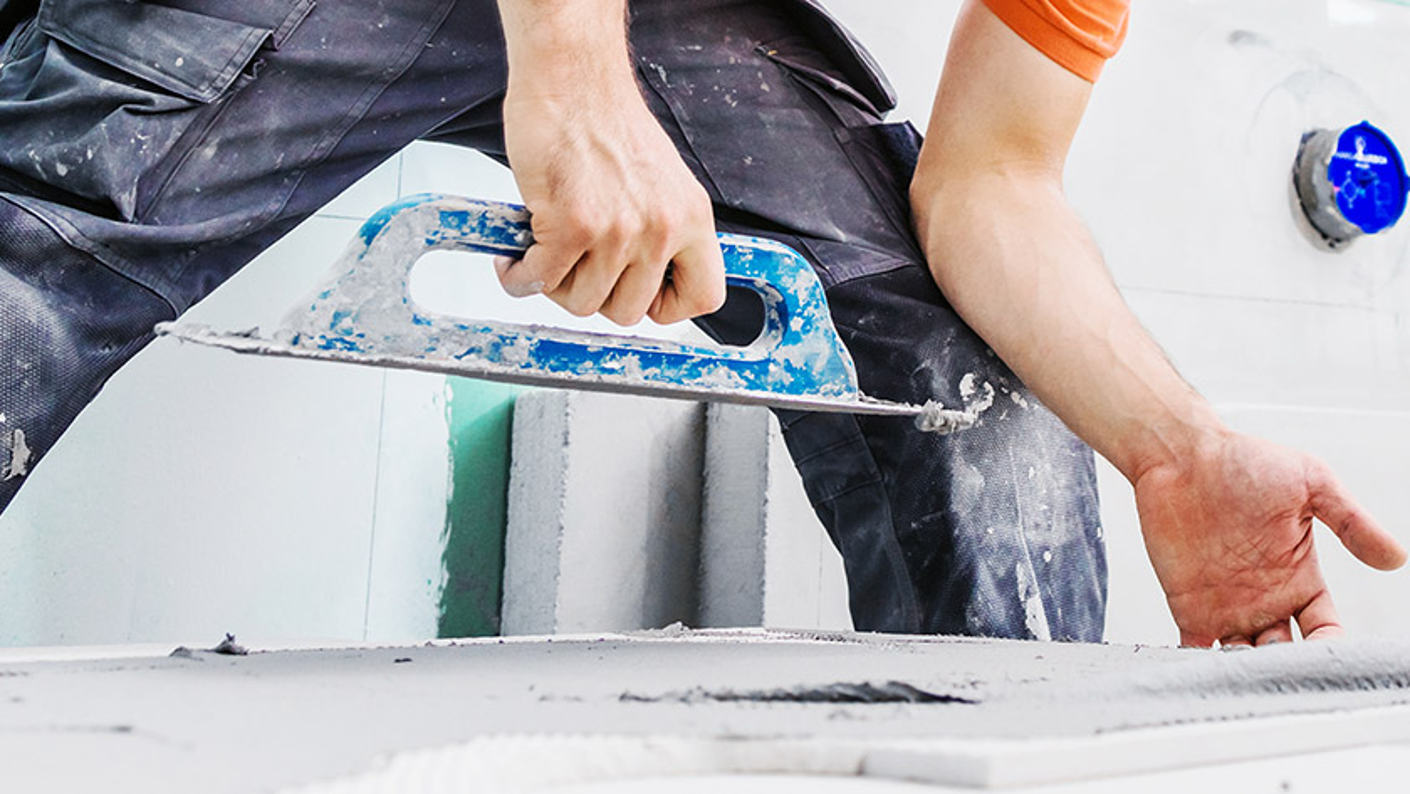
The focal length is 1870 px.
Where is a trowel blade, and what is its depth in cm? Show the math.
Location: (573, 383)
Edge pixels: (156, 329), (969, 423)
Size in pixels = √((969 - 156)² + (423 - 329)²) = 818 px
True size ≈ 45.4 cm
Distance from the camera = focal length · true size / size in pixels = 1870 · 45.4 / 818 = 103.8 cm
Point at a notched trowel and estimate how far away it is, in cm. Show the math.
Location: (566, 356)
Edge pixels: (156, 329), (969, 417)
Size in pixels = √((969 - 156)² + (417 - 329)²) = 818 px
True size ≈ 44.6 cm
Distance from the camera = focal length · true size / size in pixels = 1870 · 44.6 / 818 = 102.0 cm
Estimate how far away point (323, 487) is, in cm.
155.9
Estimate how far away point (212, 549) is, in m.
1.506
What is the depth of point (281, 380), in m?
1.537
